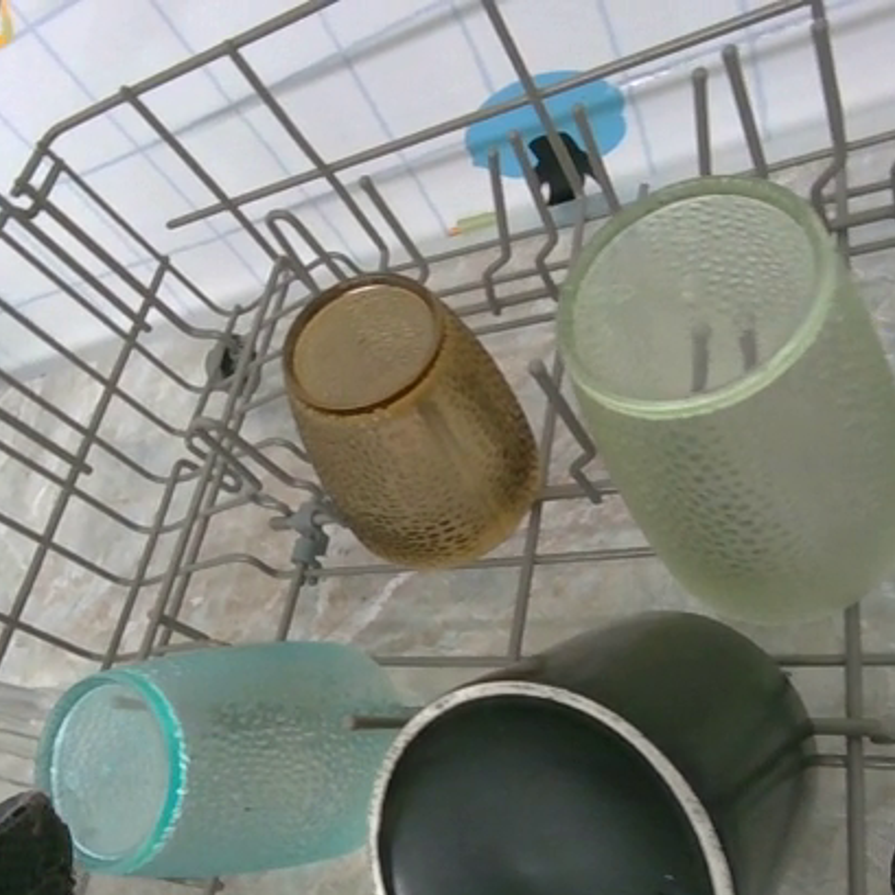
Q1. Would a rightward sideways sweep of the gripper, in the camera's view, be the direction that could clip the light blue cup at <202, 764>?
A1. no

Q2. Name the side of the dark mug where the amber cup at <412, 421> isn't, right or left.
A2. right

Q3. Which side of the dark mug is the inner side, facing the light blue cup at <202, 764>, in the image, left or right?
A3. left

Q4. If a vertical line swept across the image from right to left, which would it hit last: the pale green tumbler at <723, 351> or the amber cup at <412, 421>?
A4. the amber cup

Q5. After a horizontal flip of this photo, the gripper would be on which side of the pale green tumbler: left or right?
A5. right

